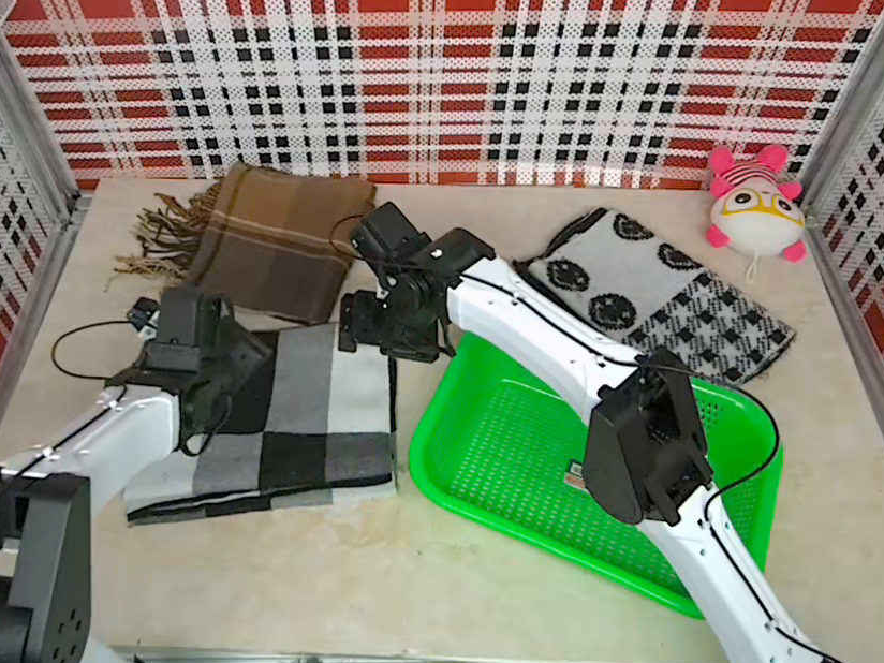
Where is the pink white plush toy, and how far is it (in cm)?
(757, 210), 110.9 cm
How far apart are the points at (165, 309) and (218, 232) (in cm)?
42.6
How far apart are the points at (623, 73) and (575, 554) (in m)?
0.679
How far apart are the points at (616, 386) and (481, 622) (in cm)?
36.4
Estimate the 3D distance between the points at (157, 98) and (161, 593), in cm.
68.1
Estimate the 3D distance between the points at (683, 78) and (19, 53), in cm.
93.2
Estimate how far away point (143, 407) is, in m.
0.627
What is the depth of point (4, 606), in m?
0.456
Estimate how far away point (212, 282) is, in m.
1.092
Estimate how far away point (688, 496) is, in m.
0.647
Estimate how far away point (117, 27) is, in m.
1.049
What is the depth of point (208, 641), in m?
0.823
